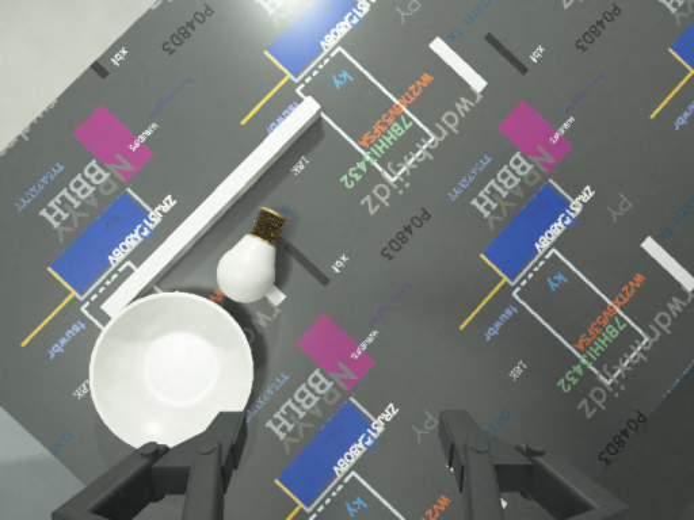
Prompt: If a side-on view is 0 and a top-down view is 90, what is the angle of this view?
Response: 86 degrees

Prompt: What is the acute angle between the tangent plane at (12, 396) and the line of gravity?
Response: 90 degrees

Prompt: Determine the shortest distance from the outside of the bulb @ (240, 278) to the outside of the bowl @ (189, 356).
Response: 1.0 centimetres

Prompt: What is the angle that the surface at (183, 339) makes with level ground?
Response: 0 degrees

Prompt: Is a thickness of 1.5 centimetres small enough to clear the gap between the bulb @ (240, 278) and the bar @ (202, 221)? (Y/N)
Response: Y

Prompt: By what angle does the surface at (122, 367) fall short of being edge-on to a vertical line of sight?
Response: 54 degrees

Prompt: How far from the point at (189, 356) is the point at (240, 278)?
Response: 9.3 centimetres

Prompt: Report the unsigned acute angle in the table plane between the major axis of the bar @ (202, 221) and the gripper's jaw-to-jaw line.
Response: 47 degrees

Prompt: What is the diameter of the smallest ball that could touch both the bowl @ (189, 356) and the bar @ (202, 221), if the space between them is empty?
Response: 0.6 centimetres

